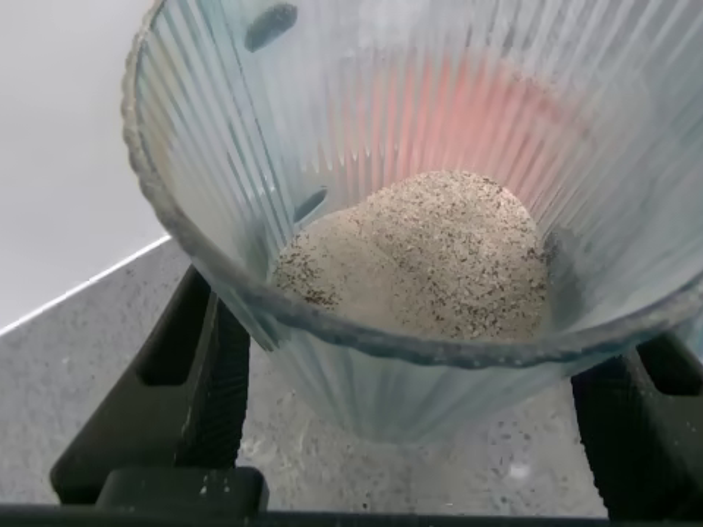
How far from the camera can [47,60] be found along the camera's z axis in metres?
0.275

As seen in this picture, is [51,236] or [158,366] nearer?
[158,366]

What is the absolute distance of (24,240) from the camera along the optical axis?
14.13 inches

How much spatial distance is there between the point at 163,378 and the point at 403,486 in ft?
0.732

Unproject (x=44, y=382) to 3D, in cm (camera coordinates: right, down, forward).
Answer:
(-24.5, 9.5, 38.0)

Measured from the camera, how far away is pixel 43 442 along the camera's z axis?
0.355 m

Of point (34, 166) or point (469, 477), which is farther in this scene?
point (34, 166)

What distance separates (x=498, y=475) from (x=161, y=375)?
0.228 metres

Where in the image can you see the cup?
[459, 161]

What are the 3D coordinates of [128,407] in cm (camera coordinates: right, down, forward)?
(-3.5, 2.2, 7.4)

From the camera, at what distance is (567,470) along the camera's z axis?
9.68 inches

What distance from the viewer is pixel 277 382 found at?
1.046ft

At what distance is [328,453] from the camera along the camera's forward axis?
288 mm

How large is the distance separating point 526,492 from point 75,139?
13.78 inches

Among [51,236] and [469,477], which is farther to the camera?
[51,236]

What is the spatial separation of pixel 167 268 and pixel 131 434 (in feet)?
1.132

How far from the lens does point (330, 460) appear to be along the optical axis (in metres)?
0.287

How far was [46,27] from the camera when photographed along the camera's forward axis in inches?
10.32
